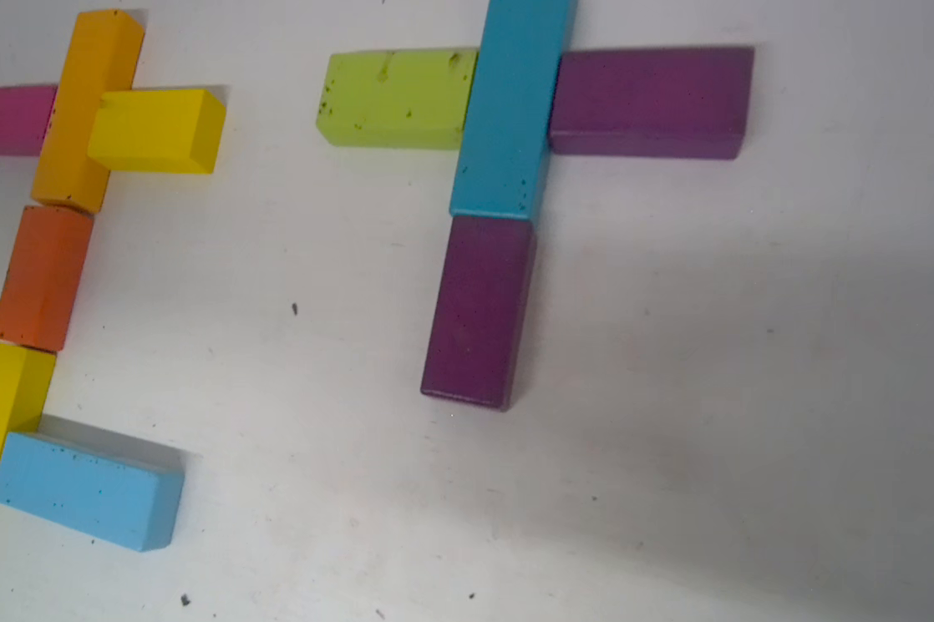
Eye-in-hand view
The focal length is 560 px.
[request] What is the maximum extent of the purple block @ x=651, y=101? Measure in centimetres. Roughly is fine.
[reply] 6 cm
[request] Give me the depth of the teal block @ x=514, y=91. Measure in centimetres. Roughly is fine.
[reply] 20 cm
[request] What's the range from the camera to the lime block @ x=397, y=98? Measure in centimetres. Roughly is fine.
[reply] 21 cm
